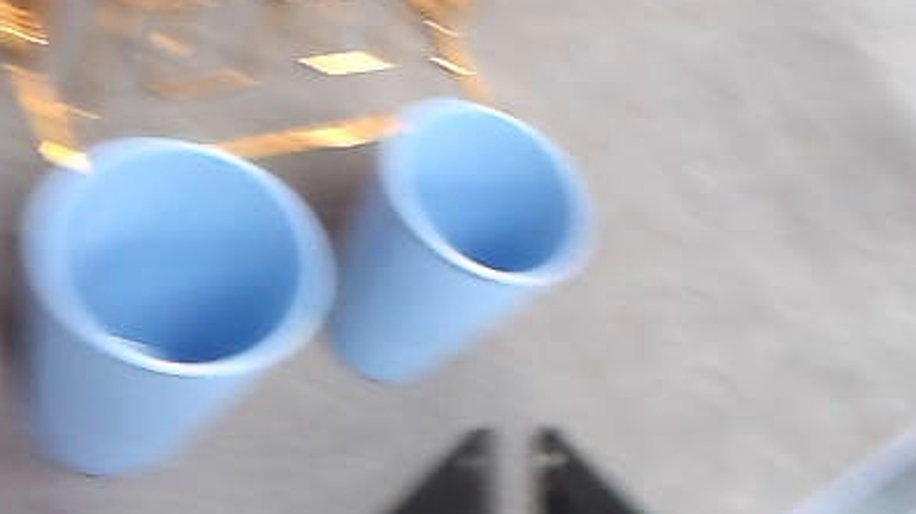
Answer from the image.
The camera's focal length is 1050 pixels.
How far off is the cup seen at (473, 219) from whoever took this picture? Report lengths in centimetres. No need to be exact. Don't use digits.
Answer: forty-six centimetres
